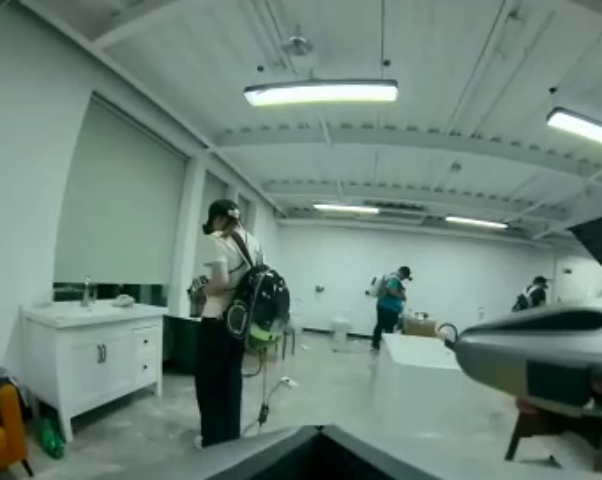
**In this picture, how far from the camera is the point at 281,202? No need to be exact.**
499 centimeters

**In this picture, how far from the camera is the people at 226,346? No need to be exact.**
127 centimeters

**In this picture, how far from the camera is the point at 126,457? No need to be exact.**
102 centimeters

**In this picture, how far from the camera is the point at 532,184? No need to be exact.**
298 centimeters

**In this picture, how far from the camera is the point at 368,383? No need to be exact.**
267 centimeters

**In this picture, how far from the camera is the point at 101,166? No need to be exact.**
202 centimeters

